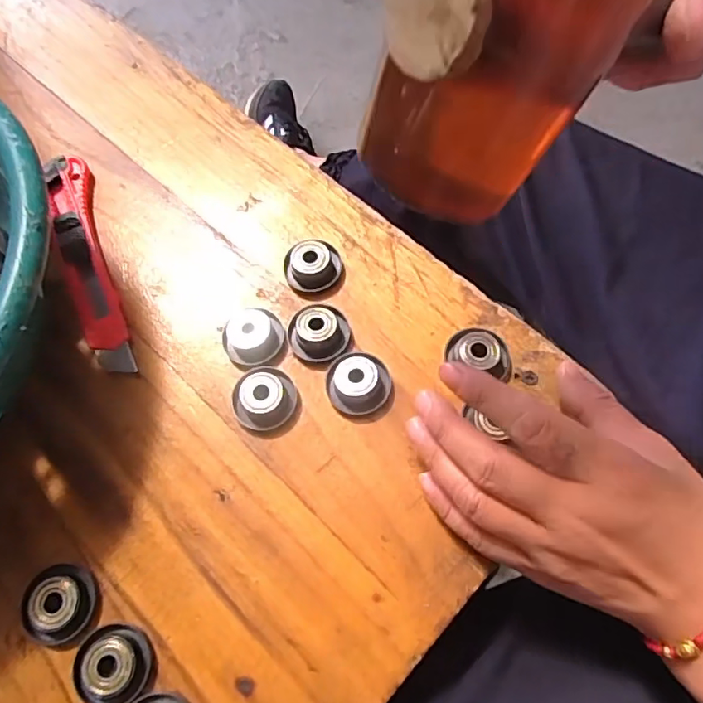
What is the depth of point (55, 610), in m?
0.239
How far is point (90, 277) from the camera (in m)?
0.305
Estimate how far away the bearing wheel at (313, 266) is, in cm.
30.5
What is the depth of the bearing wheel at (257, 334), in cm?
28.9
